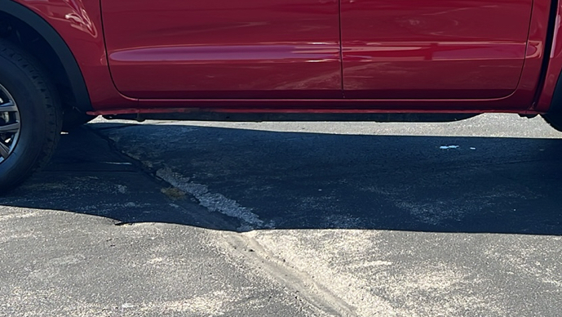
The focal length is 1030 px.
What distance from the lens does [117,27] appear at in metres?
5.17

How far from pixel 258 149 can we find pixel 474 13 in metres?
2.00

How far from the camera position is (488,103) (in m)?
5.15

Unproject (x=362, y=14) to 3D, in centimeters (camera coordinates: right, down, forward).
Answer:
(40, -70, 498)

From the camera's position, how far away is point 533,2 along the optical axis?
4.91m

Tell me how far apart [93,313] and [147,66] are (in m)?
1.58

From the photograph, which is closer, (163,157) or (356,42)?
(356,42)

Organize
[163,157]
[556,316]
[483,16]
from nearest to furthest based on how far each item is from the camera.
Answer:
[556,316]
[483,16]
[163,157]

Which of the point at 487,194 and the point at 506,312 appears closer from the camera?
the point at 506,312

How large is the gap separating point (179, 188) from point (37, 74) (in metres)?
0.96

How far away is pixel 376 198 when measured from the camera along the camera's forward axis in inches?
213

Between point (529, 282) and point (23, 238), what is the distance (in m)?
2.33

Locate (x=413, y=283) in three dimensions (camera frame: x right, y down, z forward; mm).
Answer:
(544, 510, 4243)

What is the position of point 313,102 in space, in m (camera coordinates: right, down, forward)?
(0.17, -0.28, 5.23)

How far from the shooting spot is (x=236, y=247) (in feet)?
15.4

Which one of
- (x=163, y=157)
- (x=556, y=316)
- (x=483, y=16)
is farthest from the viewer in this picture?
(x=163, y=157)

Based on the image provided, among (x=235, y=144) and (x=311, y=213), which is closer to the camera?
(x=311, y=213)

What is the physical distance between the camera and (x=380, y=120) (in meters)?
5.29

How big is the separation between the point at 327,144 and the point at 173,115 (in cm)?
146

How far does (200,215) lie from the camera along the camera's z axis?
5.19 m

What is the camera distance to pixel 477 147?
6.45m

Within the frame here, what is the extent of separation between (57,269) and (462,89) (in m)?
2.11

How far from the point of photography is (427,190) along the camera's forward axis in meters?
5.55
